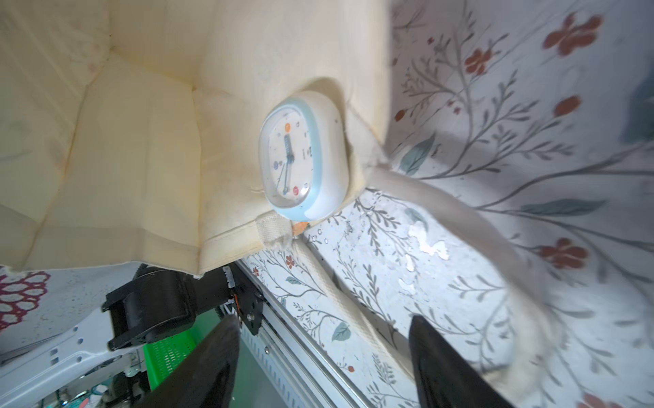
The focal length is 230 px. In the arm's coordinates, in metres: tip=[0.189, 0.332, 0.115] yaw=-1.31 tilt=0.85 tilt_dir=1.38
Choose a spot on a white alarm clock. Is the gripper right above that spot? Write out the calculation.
White alarm clock: at (303, 160)
Where the gripper would land: (424, 263)
Gap right in the image ≈ -0.054 m
Gap up in the image ≈ 0.067 m
Image right, in the arm's axes = (cos(yaw), sin(yaw)) = (cos(-1.31), sin(-1.31)) = (0.258, -0.966)
Image up, in the arm's axes = (-sin(yaw), cos(yaw)) = (0.966, 0.258)
Move = gap right × image right + gap up × image up = -0.054 × (0.258, -0.966) + 0.067 × (0.966, 0.258) = (0.051, 0.069) m
Goal = tip + move = (0.189, 0.332) + (0.051, 0.069) = (0.240, 0.401) m
Distance to move = √(0.051² + 0.069²) = 0.086 m
Lined up (within 0.02 m)? 0.086 ≥ 0.02, so no
